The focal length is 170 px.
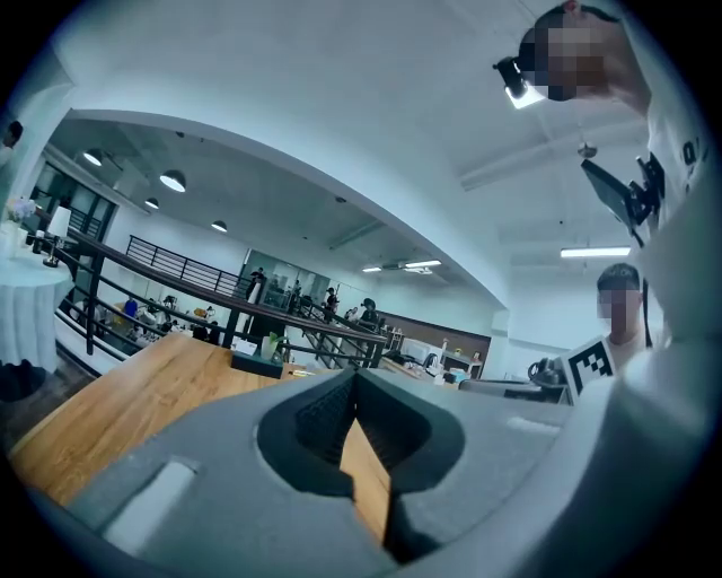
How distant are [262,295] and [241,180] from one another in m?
3.655

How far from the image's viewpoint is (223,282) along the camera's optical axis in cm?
506.5

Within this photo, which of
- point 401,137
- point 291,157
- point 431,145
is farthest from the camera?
point 431,145

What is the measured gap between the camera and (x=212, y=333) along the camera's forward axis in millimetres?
3915

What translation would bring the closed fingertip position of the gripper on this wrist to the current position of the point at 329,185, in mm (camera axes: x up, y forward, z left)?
(955, 1275, 245)

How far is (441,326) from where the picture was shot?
15.872ft

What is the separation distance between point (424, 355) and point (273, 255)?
5222 mm

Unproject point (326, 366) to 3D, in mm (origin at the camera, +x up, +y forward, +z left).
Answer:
(-1244, 2512, 469)

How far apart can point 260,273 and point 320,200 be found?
10.621 ft

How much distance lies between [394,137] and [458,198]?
4.279ft

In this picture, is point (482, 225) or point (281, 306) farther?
point (281, 306)

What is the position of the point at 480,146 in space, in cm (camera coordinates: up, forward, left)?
(190.8, 161.8, -167.0)

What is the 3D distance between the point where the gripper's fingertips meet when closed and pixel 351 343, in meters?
2.076

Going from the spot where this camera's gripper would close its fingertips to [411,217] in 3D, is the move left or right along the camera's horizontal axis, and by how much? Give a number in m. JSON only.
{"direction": "right", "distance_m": 0.571}

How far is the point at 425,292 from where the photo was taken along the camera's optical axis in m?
5.633

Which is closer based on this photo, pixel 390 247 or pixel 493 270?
pixel 493 270

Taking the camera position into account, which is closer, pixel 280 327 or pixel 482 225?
pixel 482 225

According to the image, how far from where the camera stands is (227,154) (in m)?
2.627

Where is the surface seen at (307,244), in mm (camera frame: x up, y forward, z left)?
(1471, 5704, 1701)

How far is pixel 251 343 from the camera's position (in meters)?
0.765

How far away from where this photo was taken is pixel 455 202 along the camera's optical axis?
7.011ft

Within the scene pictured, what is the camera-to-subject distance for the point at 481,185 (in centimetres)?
198.1

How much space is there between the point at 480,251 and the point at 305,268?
5.025m

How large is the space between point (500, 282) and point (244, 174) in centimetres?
631.8

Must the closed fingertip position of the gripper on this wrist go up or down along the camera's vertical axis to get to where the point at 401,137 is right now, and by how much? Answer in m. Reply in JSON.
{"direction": "up", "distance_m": 1.874}

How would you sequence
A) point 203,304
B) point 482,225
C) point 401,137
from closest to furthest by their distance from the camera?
1. point 401,137
2. point 482,225
3. point 203,304

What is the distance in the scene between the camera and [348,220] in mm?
4678
